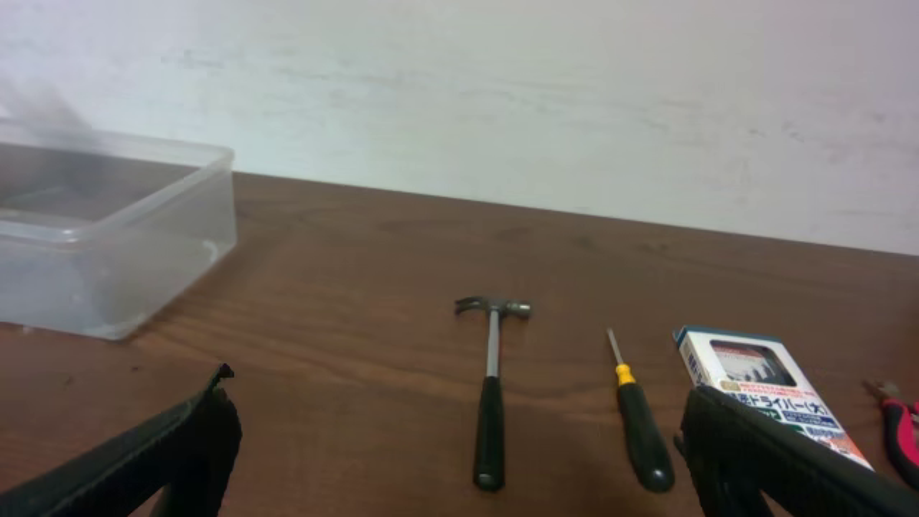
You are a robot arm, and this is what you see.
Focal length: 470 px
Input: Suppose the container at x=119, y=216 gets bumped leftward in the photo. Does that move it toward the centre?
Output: no
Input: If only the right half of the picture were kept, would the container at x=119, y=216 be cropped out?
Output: yes
